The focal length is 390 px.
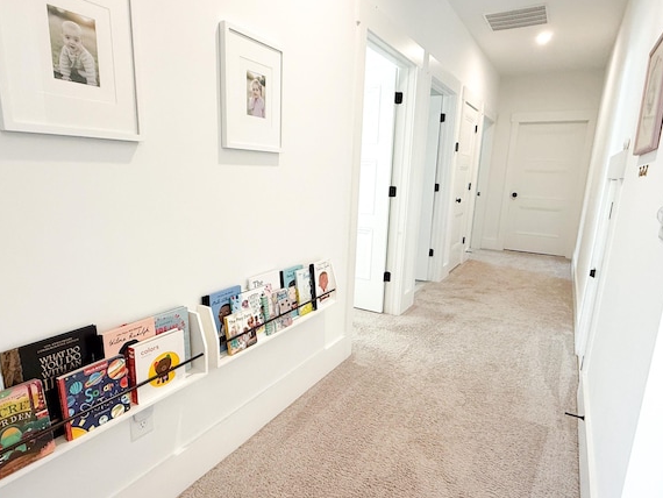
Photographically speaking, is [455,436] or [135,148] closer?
[135,148]

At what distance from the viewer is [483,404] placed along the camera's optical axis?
204cm

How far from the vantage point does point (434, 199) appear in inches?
169

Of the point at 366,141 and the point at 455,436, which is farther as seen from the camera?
the point at 366,141

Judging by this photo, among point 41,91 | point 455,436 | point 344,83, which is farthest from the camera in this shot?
point 344,83

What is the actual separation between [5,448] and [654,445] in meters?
1.50

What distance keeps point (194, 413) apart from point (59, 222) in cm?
84

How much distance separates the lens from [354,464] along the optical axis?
1562 millimetres

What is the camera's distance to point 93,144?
1.01 metres

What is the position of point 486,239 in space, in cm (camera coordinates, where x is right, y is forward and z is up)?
(259, 658, 16)

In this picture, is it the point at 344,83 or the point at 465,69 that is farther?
the point at 465,69

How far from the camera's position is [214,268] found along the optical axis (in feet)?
4.72

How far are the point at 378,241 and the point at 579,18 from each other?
291 cm

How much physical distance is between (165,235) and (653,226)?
4.88 ft

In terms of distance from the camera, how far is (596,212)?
324cm

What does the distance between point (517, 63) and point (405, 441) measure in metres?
5.36

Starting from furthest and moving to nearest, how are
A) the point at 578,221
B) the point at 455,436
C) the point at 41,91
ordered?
1. the point at 578,221
2. the point at 455,436
3. the point at 41,91

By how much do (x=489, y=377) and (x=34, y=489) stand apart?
217cm

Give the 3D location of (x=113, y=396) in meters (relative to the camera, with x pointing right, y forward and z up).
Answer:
(-0.60, 1.06, -0.41)

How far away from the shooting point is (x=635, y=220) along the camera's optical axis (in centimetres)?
152

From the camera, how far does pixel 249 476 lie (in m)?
1.48

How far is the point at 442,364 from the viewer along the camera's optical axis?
2.44m

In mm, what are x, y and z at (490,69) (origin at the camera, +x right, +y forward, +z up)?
(2116, 5314, 2396)
